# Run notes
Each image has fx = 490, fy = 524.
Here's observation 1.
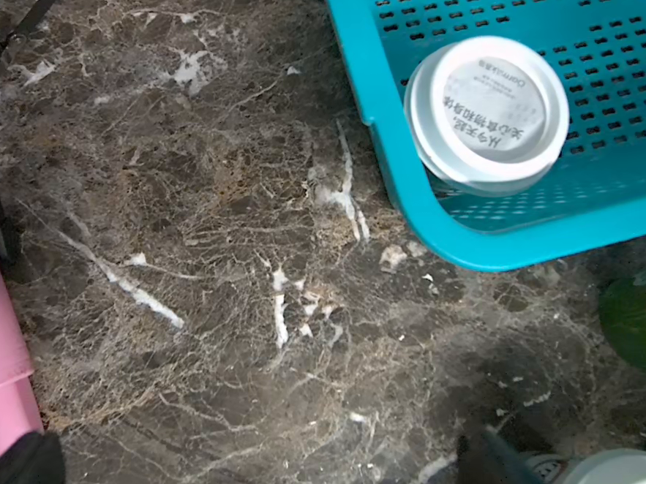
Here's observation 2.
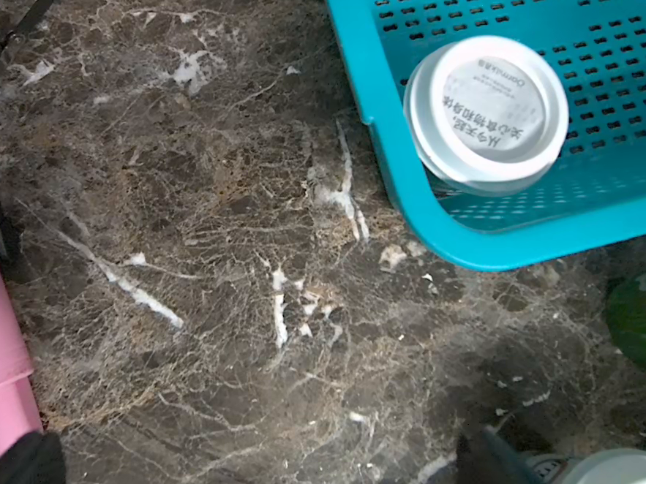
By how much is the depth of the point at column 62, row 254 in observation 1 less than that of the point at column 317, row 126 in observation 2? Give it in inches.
1.5 in.

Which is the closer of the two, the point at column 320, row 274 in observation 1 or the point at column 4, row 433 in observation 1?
The point at column 4, row 433 in observation 1.

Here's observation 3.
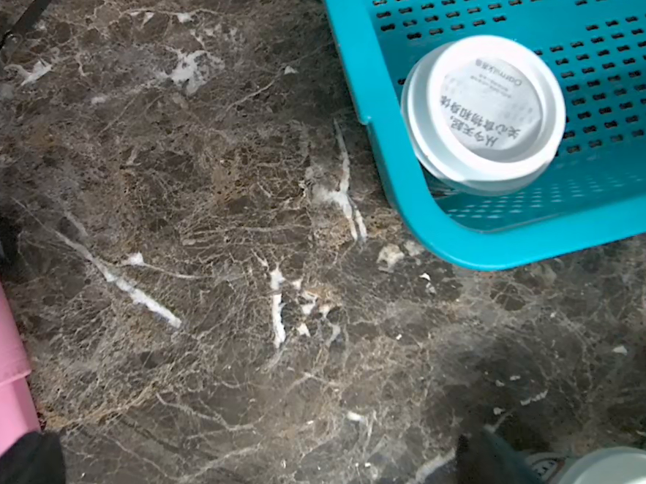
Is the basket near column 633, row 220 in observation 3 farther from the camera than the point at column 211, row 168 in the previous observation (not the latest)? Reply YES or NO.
NO.

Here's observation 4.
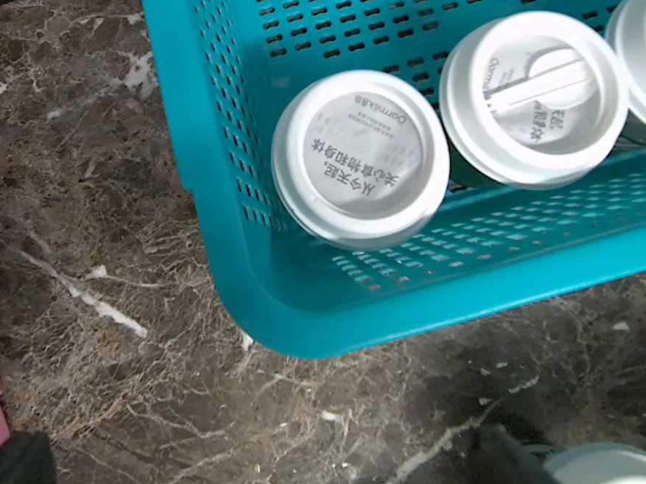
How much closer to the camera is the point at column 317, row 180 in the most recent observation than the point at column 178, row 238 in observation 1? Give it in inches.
2.7 in.

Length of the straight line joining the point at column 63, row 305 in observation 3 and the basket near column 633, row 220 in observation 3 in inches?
10.4 in.

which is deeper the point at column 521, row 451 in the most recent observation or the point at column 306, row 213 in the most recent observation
The point at column 306, row 213 in the most recent observation.

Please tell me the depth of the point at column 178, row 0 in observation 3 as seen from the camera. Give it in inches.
11.4 in.

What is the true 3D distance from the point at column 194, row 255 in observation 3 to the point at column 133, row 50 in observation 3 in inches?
5.0 in.

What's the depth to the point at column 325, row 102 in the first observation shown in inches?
11.8 in.

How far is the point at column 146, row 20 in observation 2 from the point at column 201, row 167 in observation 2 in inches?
3.9 in.

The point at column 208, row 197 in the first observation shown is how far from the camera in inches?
10.9 in.

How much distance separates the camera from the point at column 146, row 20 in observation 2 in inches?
11.2 in.

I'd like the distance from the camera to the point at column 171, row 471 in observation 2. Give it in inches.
10.1 in.

